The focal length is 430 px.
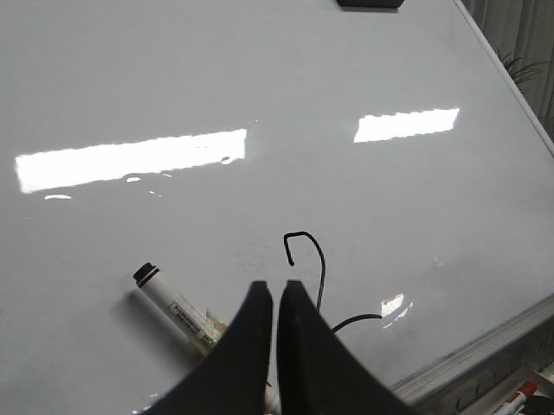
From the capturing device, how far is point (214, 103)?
37.3 cm

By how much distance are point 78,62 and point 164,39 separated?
0.266 feet

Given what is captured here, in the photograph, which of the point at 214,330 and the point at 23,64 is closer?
the point at 214,330

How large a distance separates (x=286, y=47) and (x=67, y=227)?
0.953 ft

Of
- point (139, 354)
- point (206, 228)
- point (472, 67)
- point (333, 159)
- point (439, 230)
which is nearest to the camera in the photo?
point (139, 354)

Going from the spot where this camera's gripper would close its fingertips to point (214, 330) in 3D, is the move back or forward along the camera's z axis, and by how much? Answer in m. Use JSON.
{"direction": "forward", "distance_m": 0.151}

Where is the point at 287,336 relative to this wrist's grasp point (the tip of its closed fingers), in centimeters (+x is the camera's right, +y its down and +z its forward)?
(0.3, -0.2, -2.7)

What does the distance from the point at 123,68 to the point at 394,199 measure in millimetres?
277

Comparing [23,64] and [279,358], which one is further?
[23,64]

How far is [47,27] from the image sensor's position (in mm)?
331

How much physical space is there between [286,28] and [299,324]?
43.2 cm

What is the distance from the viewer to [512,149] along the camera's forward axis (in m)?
0.589

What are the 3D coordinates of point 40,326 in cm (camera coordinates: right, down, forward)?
(-13.5, 7.7, 24.5)

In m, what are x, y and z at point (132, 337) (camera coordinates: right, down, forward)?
(-0.089, 0.090, 0.263)

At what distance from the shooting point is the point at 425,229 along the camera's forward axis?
43.1cm

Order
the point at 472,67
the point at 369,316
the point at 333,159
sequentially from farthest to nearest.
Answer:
the point at 472,67
the point at 333,159
the point at 369,316

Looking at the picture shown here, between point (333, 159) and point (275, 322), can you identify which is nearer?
point (275, 322)

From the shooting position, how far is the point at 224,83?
1.278ft

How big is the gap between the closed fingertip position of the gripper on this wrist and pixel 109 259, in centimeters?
19.4

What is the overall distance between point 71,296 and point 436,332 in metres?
0.296

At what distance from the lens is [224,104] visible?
14.91 inches

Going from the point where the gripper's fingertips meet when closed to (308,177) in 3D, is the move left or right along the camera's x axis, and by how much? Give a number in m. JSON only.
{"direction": "right", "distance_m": 0.029}

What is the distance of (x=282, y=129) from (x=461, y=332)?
9.78 inches

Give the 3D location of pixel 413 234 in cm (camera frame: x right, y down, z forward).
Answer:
(13.3, 4.4, 41.9)

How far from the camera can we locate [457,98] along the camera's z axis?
577 millimetres

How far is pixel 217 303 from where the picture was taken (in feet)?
0.974

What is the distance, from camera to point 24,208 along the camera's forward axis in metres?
0.268
